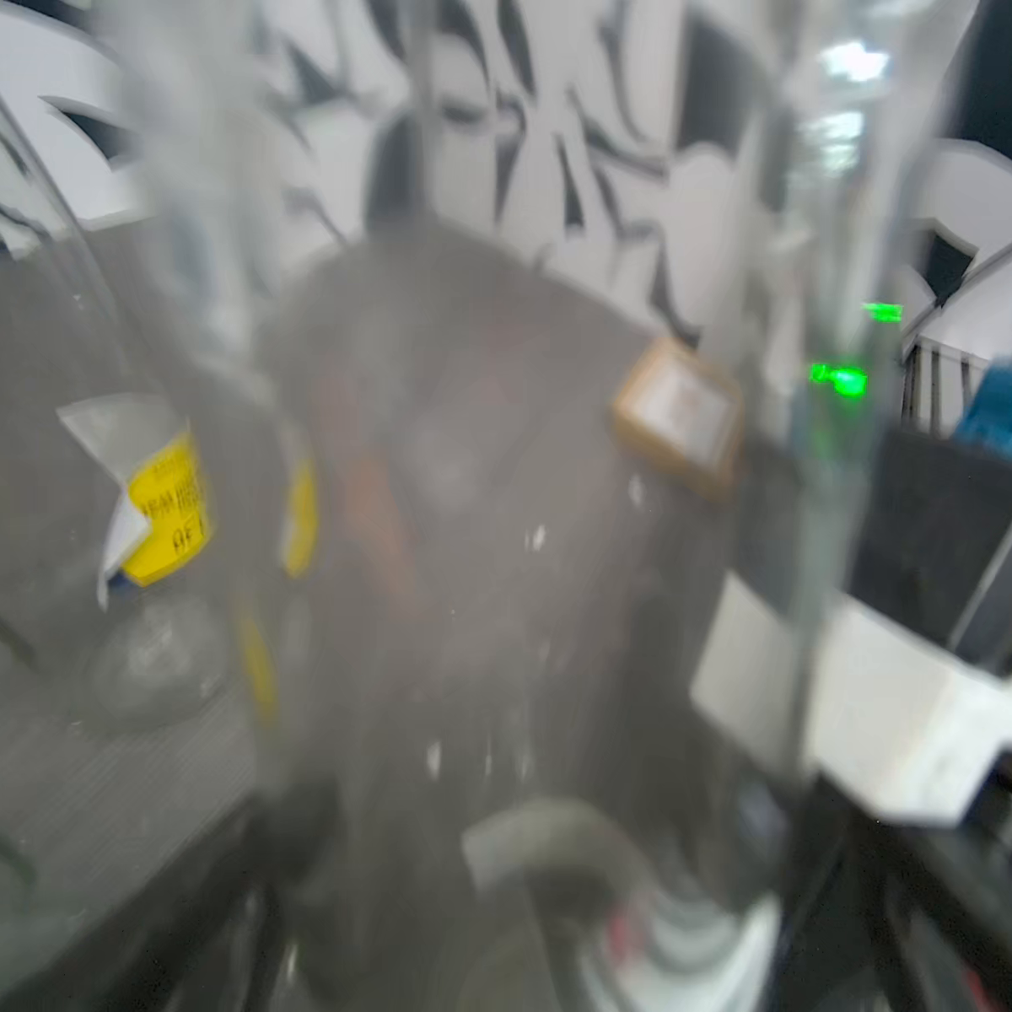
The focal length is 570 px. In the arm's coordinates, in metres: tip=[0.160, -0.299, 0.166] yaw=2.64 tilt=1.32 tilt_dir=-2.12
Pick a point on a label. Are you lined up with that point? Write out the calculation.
Label: pixel (164, 490)
Where the gripper would land if lowered vertically: (501, 993)
Offset right in the image: about -0.123 m
Offset up in the image: about 0.097 m
Image right, in the arm's axes = (cos(yaw), sin(yaw)) = (cos(2.64), sin(2.64)) = (-0.877, 0.481)
Image up, in the arm's axes = (-sin(yaw), cos(yaw)) = (-0.481, -0.877)
Move = offset right * image right + offset up * image up = -0.123 * (-0.877, 0.481) + 0.097 * (-0.481, -0.877) = (0.061, -0.144) m
Target = tip + move = (0.160, -0.299) + (0.061, -0.144) = (0.221, -0.443) m
Distance to move = sqrt(0.061^2 + (-0.144)^2) = 0.156 m
Lined up (within 0.02 m)? 0.156 >= 0.02, so no
